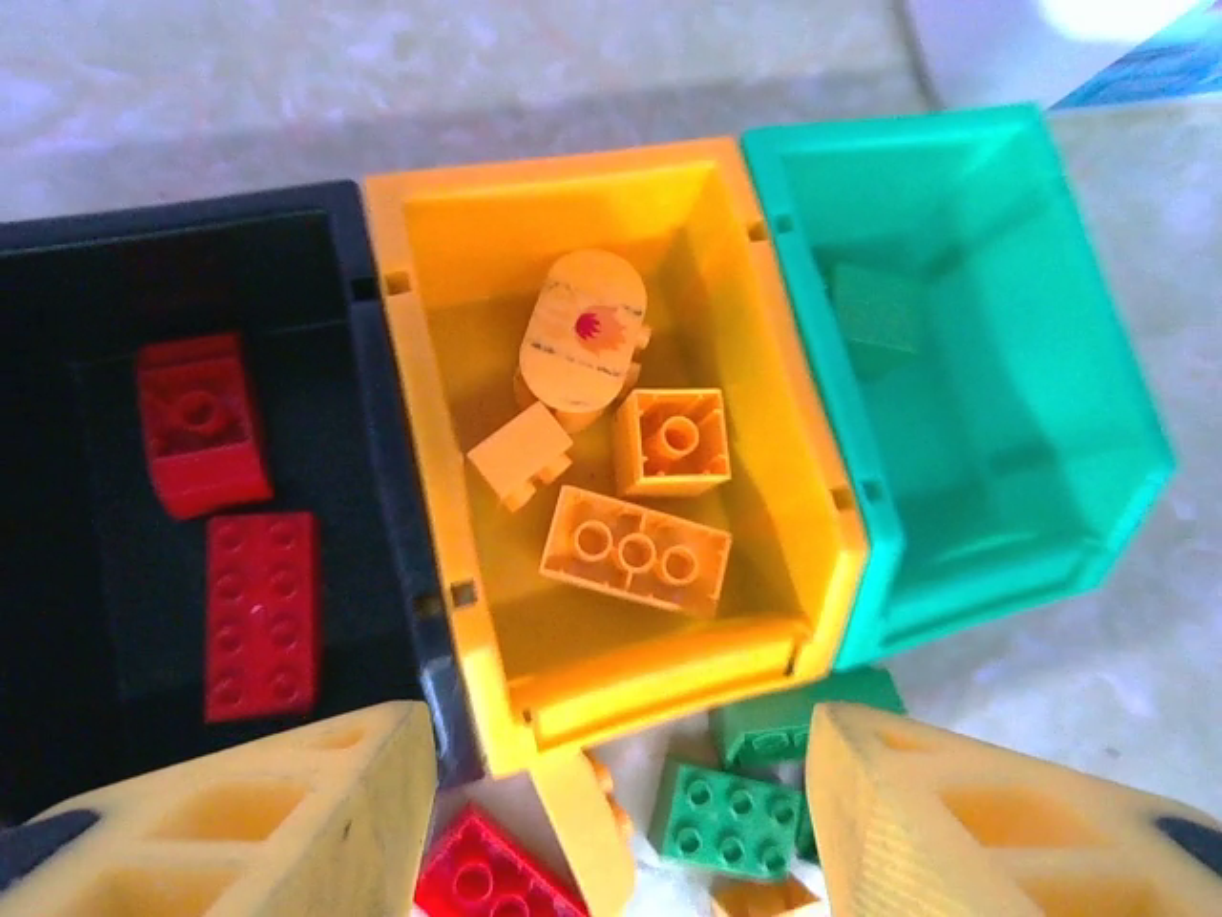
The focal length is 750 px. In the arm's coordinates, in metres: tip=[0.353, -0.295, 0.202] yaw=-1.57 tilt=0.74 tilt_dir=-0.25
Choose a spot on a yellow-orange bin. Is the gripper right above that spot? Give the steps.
Yellow-orange bin: pixel (569, 669)
Going straight down, the gripper lands at: (512, 637)
Offset right in the picture ≈ 0.017 m
Offset up in the picture ≈ -0.009 m
Picture right, in the arm's axes = (cos(yaw), sin(yaw)) = (cos(-1.57), sin(-1.57)) = (0.001, -1.000)
Picture up, in the arm's axes = (-sin(yaw), cos(yaw)) = (1.000, 0.001)
Move = offset right * picture right + offset up * picture up = 0.017 * (0.001, -1.000) + (-0.009) * (1.000, 0.001) = (-0.009, -0.017) m
Target = tip + move = (0.353, -0.295) + (-0.009, -0.017) = (0.344, -0.312) m
Length of the move = sqrt((-0.009)^2 + (-0.017)^2) = 0.019 m
Lined up (within 0.02 m)? 0.019 < 0.02, so yes
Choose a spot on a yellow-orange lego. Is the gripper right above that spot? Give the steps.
Yellow-orange lego: pixel (608, 545)
Going straight down, the gripper lands at: (512, 637)
Offset right in the picture ≈ 0.030 m
Offset up in the picture ≈ 0.033 m
Picture right, in the arm's axes = (cos(yaw), sin(yaw)) = (cos(-1.57), sin(-1.57)) = (0.001, -1.000)
Picture up, in the arm's axes = (-sin(yaw), cos(yaw)) = (1.000, 0.001)
Move = offset right * picture right + offset up * picture up = 0.030 * (0.001, -1.000) + 0.033 * (1.000, 0.001) = (0.033, -0.030) m
Target = tip + move = (0.353, -0.295) + (0.033, -0.030) = (0.386, -0.325) m
Length of the move = sqrt(0.033^2 + (-0.030)^2) = 0.045 m
Lined up (within 0.02 m)? 0.045 >= 0.02, so no
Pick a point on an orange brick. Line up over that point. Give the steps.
Orange brick: pixel (524, 457)
Going straight down, the gripper lands at: (512, 637)
Offset right in the picture ≈ -0.001 m
Offset up in the picture ≈ 0.061 m
Picture right, in the arm's axes = (cos(yaw), sin(yaw)) = (cos(-1.57), sin(-1.57)) = (0.001, -1.000)
Picture up, in the arm's axes = (-sin(yaw), cos(yaw)) = (1.000, 0.001)
Move = offset right * picture right + offset up * picture up = -0.001 * (0.001, -1.000) + 0.061 * (1.000, 0.001) = (0.061, 0.001) m
Target = tip + move = (0.353, -0.295) + (0.061, 0.001) = (0.414, -0.294) m
Length of the move = sqrt(0.061^2 + 0.001^2) = 0.061 m
Lined up before the move (within 0.02 m)? 0.061 >= 0.02, so no
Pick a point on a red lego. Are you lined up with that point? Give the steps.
Red lego: pixel (197, 405)
Going straight down, the gripper lands at: (512, 637)
Offset right in the picture ≈ -0.108 m
Offset up in the picture ≈ 0.075 m
Picture right, in the arm's axes = (cos(yaw), sin(yaw)) = (cos(-1.57), sin(-1.57)) = (0.001, -1.000)
Picture up, in the arm's axes = (-sin(yaw), cos(yaw)) = (1.000, 0.001)
Move = offset right * picture right + offset up * picture up = -0.108 * (0.001, -1.000) + 0.075 * (1.000, 0.001) = (0.075, 0.108) m
Target = tip + move = (0.353, -0.295) + (0.075, 0.108) = (0.428, -0.187) m
Length of the move = sqrt(0.075^2 + 0.108^2) = 0.131 m
Lined up (within 0.02 m)? 0.131 >= 0.02, so no
